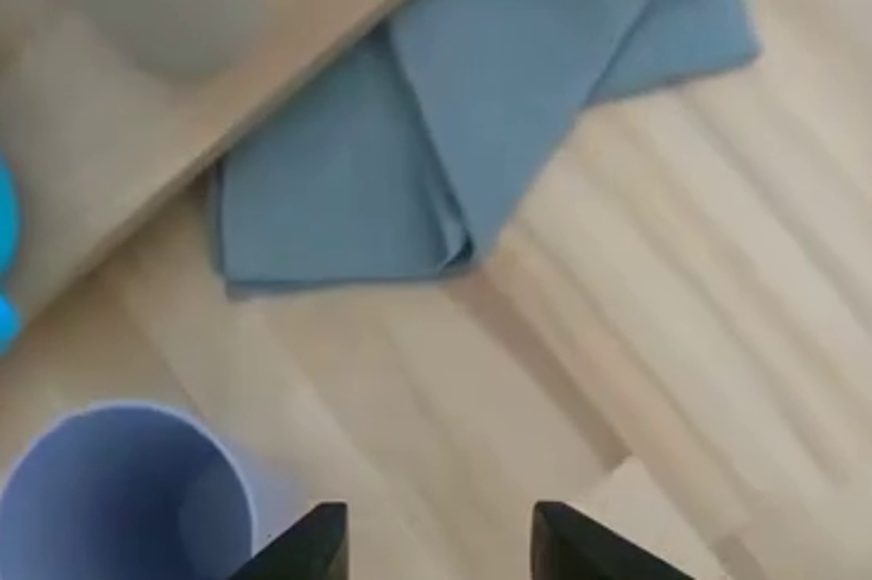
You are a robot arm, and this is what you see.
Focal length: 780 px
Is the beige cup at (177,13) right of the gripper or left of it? Left.
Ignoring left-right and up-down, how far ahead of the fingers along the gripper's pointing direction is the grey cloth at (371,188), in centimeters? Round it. 26 cm.
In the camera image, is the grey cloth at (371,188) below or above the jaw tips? Above.
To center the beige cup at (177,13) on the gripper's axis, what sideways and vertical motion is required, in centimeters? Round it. 10 cm to the left, 9 cm up.
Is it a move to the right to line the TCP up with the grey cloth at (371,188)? No.
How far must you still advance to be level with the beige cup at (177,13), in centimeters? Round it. 26 cm.
